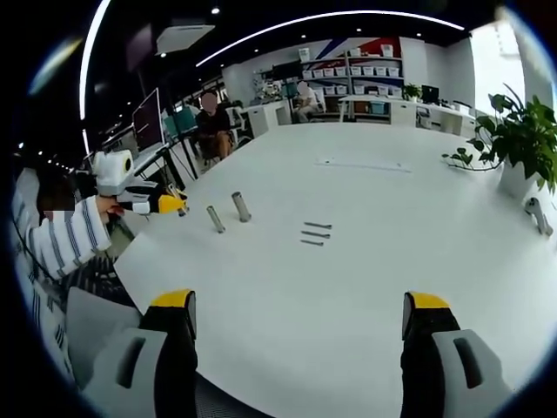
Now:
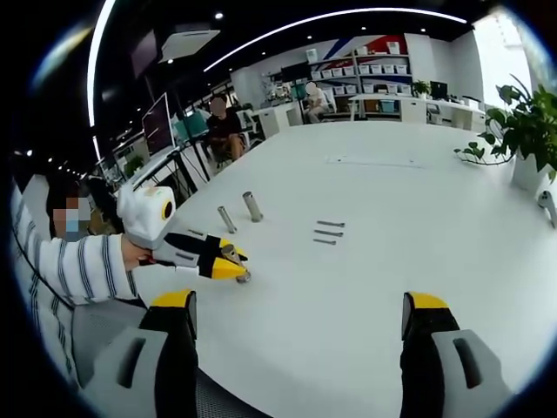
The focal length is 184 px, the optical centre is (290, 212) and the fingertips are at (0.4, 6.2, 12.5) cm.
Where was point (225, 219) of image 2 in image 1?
[214, 219]
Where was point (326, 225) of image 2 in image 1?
[313, 227]
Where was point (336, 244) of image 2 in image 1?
[323, 245]
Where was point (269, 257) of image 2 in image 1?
[258, 257]
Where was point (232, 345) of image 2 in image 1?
[226, 343]
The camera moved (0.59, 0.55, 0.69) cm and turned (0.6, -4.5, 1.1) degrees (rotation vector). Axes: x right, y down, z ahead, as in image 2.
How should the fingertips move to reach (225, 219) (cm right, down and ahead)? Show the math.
In image 1: (214, 219)
Lens distortion: small
Without the rotation = (214, 219) rotated by (-0.6, 4.5, -1.1) degrees = (231, 222)
Disparity in x = 231 - 225 = 6 px, too small to triangulate
Depth: about 35.0 cm
Right of the camera: about -12.8 cm
Down from the camera: about 1.4 cm
Offset = (right, down, depth) - fingertips = (-12.8, 1.4, 35.0) - (0.4, 6.2, 12.5) = (-13.2, -4.8, 22.5) cm
Between the fingers? no
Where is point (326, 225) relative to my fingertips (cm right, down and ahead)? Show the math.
In image 1: (313, 227)
Lens distortion: small
Without the rotation = (313, 227) rotated by (-0.6, 4.5, -1.1) degrees = (328, 229)
Disparity in y = 229 - 225 = 4 px, too small to triangulate
Depth: about 32.3 cm
Right of the camera = (x - centre x) * depth / focal length = (326 - 290) * 32.3 / 184 = 6.3 cm
Down from the camera = (y - centre y) * depth / focal length = (225 - 212) * 32.3 / 184 = 2.3 cm
Offset = (right, down, depth) - fingertips = (6.3, 2.3, 32.3) - (0.4, 6.2, 12.5) = (5.9, -3.9, 19.8) cm
Between the fingers? no
